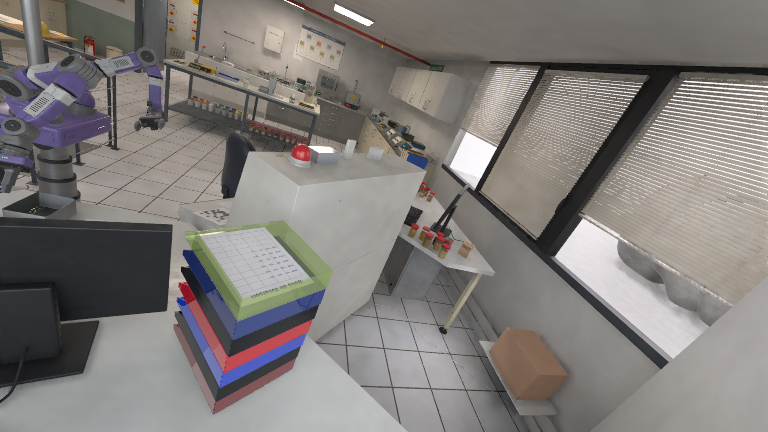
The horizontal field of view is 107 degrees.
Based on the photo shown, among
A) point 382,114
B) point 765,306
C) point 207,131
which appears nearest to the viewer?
point 765,306

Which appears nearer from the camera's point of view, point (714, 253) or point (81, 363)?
point (81, 363)

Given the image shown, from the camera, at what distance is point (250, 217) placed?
1.239 metres

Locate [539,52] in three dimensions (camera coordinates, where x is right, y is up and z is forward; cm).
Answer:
(137.6, 144.6, 254.2)

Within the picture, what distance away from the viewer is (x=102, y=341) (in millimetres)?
863

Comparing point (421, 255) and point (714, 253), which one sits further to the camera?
point (421, 255)

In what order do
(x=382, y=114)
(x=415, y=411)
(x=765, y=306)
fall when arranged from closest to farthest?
(x=765, y=306) < (x=415, y=411) < (x=382, y=114)

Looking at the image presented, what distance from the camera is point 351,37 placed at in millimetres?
6767

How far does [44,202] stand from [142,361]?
93.7 cm

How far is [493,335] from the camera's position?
8.340 feet

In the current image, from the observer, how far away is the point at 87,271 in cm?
72.1

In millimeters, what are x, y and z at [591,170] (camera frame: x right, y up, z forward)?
(1488, 326, 2061)

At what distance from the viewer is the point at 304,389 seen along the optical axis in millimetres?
952

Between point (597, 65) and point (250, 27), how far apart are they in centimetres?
683.8

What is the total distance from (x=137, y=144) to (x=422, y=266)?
3.794 m

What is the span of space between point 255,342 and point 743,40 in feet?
7.402

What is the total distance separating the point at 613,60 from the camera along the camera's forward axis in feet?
6.732

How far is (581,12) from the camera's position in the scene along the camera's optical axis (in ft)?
5.187

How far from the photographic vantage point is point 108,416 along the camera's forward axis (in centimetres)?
72.3

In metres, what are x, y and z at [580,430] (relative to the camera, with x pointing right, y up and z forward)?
(1.213, -1.324, 1.774)

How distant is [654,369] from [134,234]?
233.0cm

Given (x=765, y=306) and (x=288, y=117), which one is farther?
(x=288, y=117)

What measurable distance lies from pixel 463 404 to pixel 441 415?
22.3 centimetres
